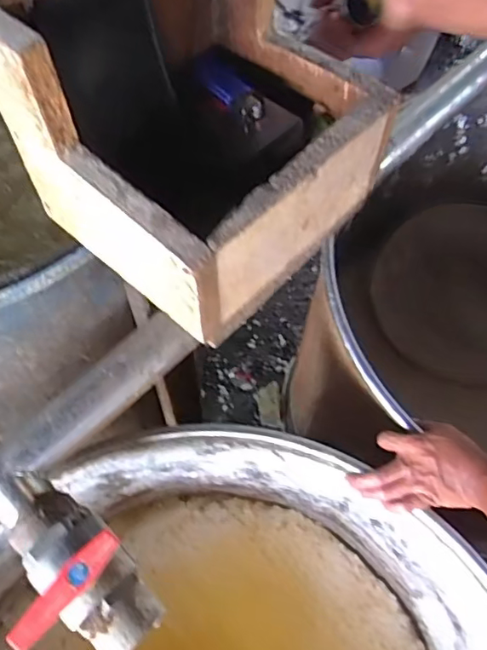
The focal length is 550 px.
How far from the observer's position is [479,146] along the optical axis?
3.826 feet

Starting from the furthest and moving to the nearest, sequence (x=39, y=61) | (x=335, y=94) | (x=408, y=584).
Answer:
(x=408, y=584), (x=335, y=94), (x=39, y=61)

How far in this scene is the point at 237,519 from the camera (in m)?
0.979

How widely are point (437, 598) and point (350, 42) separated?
28.23 inches

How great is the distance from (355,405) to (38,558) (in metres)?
0.523

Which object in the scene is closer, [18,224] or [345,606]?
[18,224]

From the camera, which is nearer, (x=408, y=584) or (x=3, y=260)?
(x=3, y=260)

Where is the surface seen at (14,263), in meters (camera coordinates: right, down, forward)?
(-0.280, -0.074, 0.665)

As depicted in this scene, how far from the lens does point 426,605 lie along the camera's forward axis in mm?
833

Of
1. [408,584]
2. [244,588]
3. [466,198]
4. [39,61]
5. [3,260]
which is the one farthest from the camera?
[466,198]

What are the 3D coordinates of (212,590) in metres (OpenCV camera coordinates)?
(-0.054, 0.460, 0.944)

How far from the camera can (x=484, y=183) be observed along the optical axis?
1.251m

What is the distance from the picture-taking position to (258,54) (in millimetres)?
445

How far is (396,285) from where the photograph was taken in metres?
1.211

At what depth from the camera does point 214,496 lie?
99.7 cm

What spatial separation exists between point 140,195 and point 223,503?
768 millimetres

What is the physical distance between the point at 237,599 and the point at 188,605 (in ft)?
0.274

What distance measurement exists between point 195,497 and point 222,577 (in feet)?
0.463

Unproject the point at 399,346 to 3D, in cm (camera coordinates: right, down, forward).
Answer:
(32.7, 4.6, 116.7)

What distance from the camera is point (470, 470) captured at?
635 mm

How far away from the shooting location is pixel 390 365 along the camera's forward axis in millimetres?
1146

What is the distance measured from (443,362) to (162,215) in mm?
971

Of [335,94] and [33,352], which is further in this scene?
[33,352]
